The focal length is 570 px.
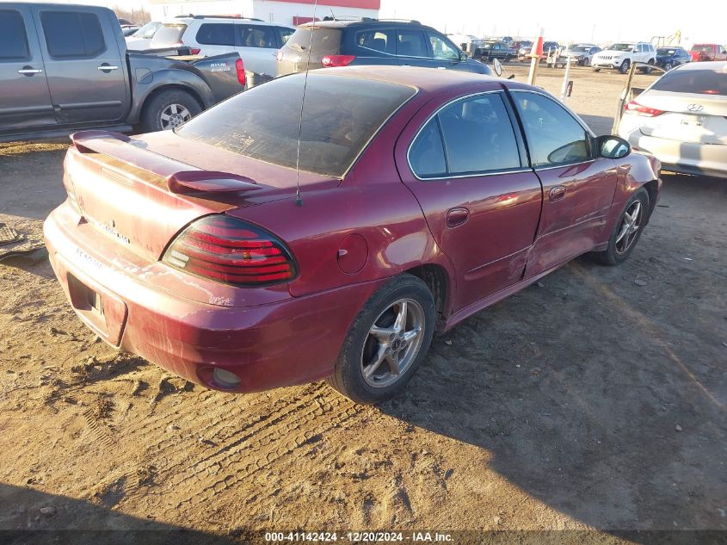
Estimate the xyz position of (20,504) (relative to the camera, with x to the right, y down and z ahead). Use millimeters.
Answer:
(-1372, 928, 2291)

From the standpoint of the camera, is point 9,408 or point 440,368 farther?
point 440,368

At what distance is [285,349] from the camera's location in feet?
7.86

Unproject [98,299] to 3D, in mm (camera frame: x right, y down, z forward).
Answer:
(-1220, 123, 2639)

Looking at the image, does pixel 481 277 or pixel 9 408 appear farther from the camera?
pixel 481 277

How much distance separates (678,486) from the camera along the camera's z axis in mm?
2666

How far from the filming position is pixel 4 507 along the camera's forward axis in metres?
2.28

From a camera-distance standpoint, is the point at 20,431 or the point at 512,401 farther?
the point at 512,401

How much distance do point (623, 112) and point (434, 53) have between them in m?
4.31

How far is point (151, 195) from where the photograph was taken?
243 cm

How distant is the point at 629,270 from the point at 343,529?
3.88m

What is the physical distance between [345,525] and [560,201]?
256 centimetres

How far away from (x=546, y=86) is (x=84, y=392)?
76.6 feet

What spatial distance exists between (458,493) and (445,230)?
1277 mm

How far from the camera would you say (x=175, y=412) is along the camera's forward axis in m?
2.87

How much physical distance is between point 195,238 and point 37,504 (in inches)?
48.9

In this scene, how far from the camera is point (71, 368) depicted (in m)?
3.12

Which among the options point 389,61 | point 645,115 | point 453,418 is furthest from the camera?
point 389,61

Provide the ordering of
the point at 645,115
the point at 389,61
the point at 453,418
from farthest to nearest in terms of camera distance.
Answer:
the point at 389,61 → the point at 645,115 → the point at 453,418

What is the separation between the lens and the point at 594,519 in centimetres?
247

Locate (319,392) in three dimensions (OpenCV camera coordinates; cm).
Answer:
(-24, 66, 316)

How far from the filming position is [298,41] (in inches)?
427

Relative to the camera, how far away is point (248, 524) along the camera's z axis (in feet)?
7.53
